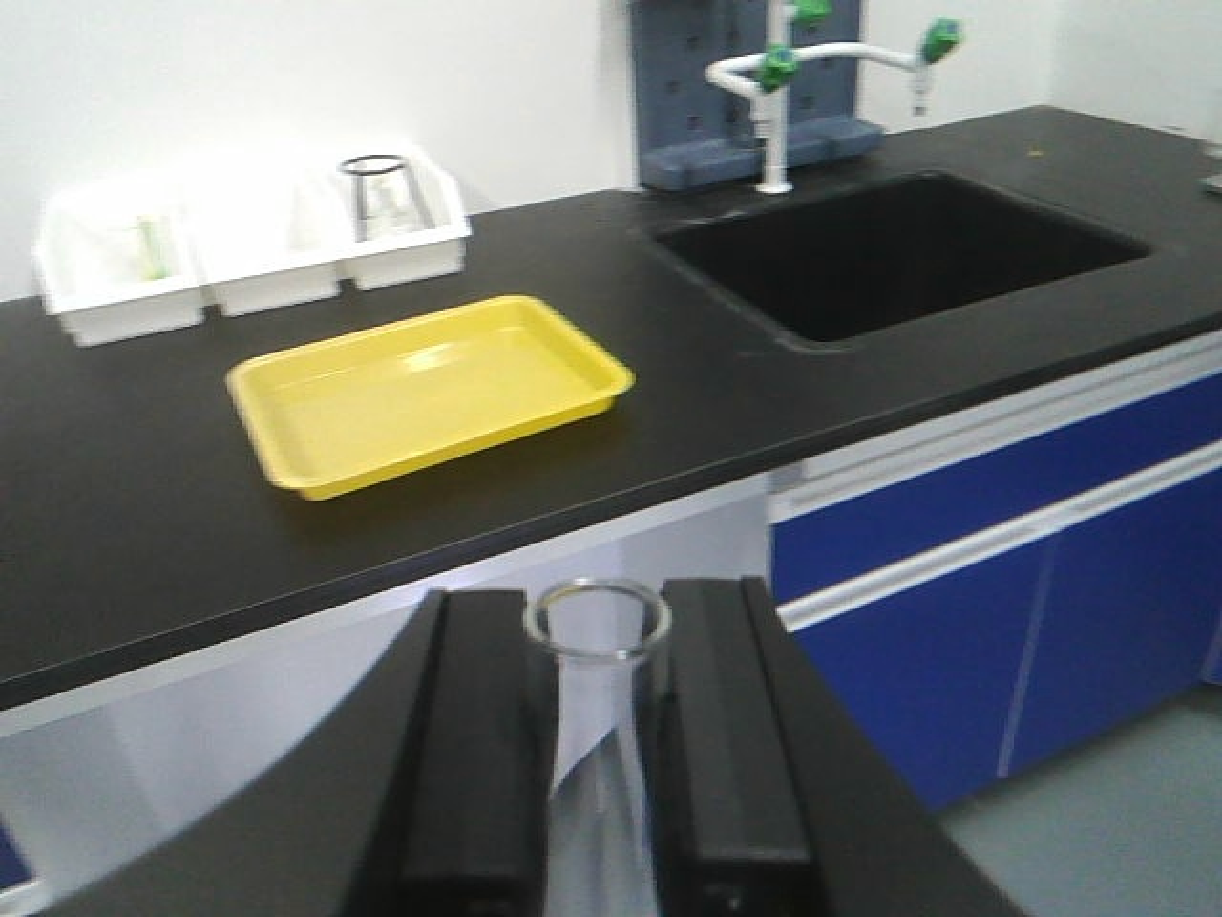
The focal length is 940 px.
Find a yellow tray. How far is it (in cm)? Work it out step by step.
Pixel: (350, 411)
Opposite edges: (253, 440), (583, 336)
Apparent span = sqrt((583 - 253)**2 + (440 - 336)**2) = 346 px
Physical span ~ 32.9 cm
Distance = focal length * physical span / apparent span = 940 * 32.9 / 346 = 89.4 cm
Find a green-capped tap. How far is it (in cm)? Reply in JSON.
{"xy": [778, 67], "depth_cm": 110.2}
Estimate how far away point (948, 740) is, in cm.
120.9
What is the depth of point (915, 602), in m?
1.036
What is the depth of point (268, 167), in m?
1.259
